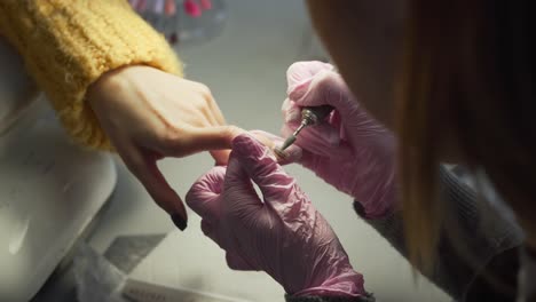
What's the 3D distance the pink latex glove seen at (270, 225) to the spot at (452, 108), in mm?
212 millimeters
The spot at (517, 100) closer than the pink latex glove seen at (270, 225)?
yep
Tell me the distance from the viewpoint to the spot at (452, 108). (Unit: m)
0.542 meters
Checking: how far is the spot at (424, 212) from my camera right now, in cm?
59.6 centimeters
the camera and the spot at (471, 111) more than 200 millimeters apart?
yep
